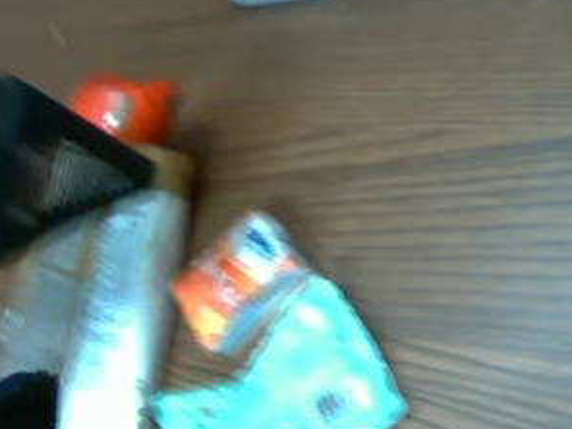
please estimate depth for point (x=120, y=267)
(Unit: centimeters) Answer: 39.8
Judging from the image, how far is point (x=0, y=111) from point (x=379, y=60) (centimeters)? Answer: 23.6
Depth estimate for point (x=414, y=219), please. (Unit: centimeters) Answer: 35.4
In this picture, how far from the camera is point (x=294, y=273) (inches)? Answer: 14.0
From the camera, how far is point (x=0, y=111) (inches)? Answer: 9.0
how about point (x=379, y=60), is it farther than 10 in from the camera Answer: Yes
